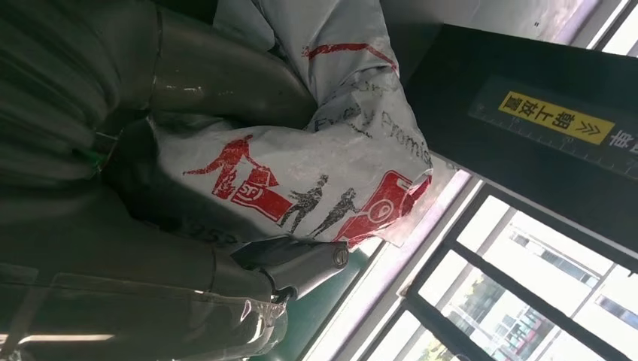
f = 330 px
What is the true 3D distance from the spot at pixel 388,280 to the spot at pixel 432,271 in feet? Number only. 1.4
What is the true 3D distance from the spot at pixel 588,182 to the spot at pixel 600,332 in feet? Number only. 8.6
What is the true 3D distance from the spot at pixel 598,297 to the spot at pixel 516,171 in feet? Number only. 8.6
The spot at pixel 532,316 — depth in feet? Number only. 7.8
Report the depth value at the spot at pixel 432,271. Answer in feet. Number only. 9.9
What depth does the camera see the spot at pixel 388,280 at in feet? Number only. 10.0
Find the distance between the spot at pixel 516,171 and the camera. Answer in feet. Number only. 1.0
Depth reading at the spot at pixel 598,297 in feet? Number only. 7.1
